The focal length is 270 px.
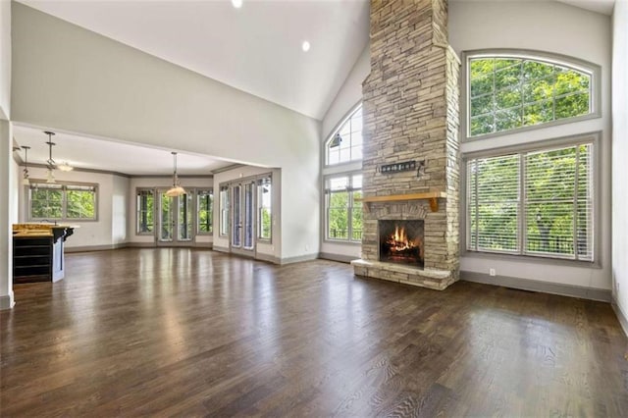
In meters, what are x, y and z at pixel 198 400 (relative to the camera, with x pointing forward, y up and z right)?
(1.85, -1.30, -0.78)

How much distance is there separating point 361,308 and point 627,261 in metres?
3.02

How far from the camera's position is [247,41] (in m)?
5.26

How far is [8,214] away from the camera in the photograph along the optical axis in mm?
3609

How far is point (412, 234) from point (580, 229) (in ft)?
8.28

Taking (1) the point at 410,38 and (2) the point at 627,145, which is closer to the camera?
(2) the point at 627,145

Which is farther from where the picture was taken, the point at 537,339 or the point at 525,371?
the point at 537,339

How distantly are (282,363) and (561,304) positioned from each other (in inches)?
161

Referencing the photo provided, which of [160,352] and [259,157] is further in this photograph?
[259,157]

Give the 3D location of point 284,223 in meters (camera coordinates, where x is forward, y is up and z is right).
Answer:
(7.06, -0.37, -0.77)

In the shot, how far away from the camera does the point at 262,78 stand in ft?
19.8

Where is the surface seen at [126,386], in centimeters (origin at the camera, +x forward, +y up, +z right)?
(201, -130, -138)

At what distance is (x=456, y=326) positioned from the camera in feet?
10.3

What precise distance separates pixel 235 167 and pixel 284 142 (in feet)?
8.87

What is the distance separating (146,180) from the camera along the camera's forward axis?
11117 millimetres

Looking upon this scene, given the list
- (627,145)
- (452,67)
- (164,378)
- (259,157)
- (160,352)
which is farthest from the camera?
(259,157)

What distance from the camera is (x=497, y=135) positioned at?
500 centimetres

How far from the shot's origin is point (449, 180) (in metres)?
4.95

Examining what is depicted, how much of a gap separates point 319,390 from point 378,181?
14.5 feet

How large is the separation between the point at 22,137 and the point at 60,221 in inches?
178

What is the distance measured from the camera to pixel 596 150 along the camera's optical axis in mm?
4062

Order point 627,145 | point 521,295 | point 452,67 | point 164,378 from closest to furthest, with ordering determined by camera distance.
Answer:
point 164,378 → point 627,145 → point 521,295 → point 452,67

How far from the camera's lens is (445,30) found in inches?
212
